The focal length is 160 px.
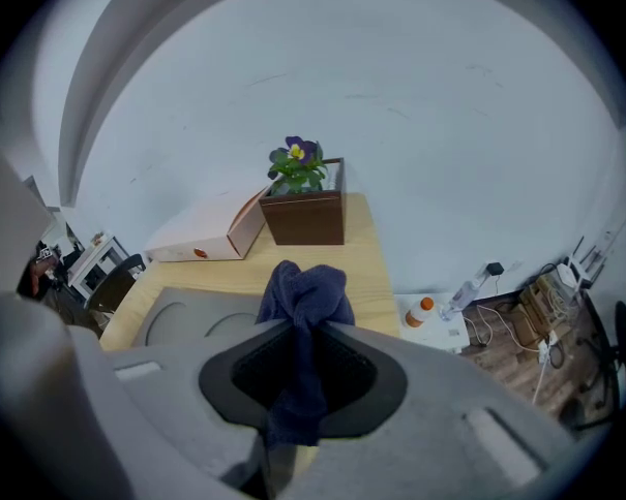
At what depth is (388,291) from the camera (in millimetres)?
186

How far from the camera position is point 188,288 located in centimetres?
24.4

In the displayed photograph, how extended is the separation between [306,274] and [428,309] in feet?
1.763

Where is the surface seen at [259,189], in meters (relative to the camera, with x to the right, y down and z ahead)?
(-0.134, -0.151, 0.362)

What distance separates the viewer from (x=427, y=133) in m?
0.256

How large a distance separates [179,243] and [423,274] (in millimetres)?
787

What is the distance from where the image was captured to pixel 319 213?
0.224 m

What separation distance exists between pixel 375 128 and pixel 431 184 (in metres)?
0.206

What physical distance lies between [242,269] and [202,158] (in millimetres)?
382

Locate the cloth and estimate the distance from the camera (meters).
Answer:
[306,294], 0.103 meters

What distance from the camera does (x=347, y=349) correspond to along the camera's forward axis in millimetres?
73

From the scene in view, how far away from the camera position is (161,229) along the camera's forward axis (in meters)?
0.335

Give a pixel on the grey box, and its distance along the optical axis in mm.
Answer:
[182,320], 143 mm

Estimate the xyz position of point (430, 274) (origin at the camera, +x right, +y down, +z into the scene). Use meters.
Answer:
(0.484, 0.102, 0.556)

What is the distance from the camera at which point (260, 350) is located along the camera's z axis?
2.68 inches

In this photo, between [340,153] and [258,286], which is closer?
[258,286]

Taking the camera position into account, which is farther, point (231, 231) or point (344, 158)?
point (344, 158)

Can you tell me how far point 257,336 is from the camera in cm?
7.8

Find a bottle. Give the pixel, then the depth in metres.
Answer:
(420, 312), 0.454 metres

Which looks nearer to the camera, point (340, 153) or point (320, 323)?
point (320, 323)
